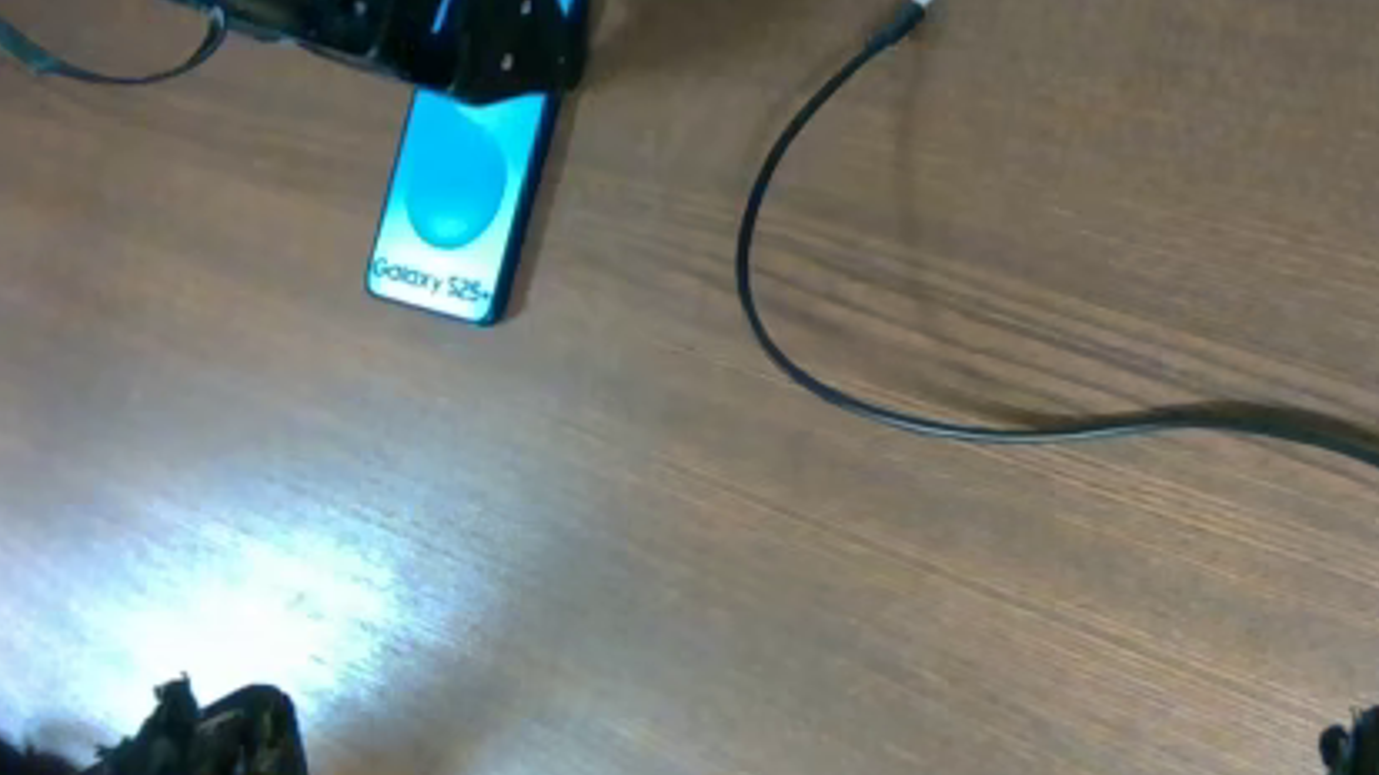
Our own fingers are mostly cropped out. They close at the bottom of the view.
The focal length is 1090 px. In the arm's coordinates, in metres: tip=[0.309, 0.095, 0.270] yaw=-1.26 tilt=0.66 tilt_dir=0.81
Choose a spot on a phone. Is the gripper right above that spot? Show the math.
Phone: at (475, 151)
Where the gripper would land: (1138, 574)
Gap right in the picture ≈ -0.267 m
Gap up in the picture ≈ 0.172 m
Picture right, in the arm's axes = (cos(yaw), sin(yaw)) = (cos(-1.26), sin(-1.26)) = (0.306, -0.952)
Picture up, in the arm's axes = (-sin(yaw), cos(yaw)) = (0.952, 0.306)
Move = gap right × picture right + gap up × picture up = -0.267 × (0.306, -0.952) + 0.172 × (0.952, 0.306) = (0.082, 0.307) m
Goal = tip + move = (0.309, 0.095) + (0.082, 0.307) = (0.391, 0.402) m
Distance to move = √(0.082² + 0.307²) = 0.318 m
Lined up (within 0.02 m)? 0.318 ≥ 0.02, so no
